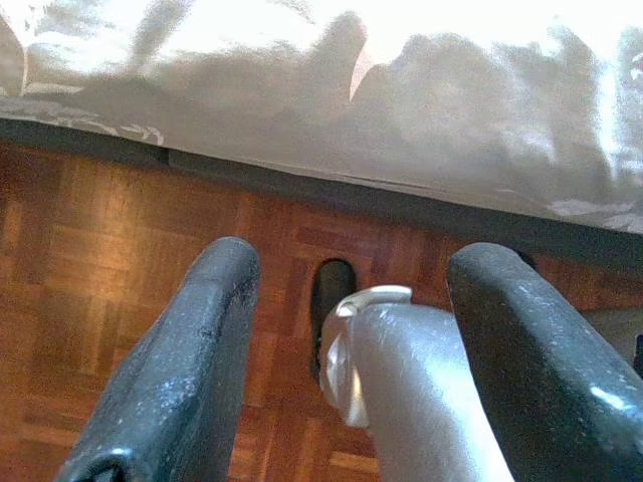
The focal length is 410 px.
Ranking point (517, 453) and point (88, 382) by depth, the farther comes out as point (88, 382).
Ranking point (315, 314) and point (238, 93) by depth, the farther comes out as point (315, 314).
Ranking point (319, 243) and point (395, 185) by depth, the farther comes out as point (319, 243).
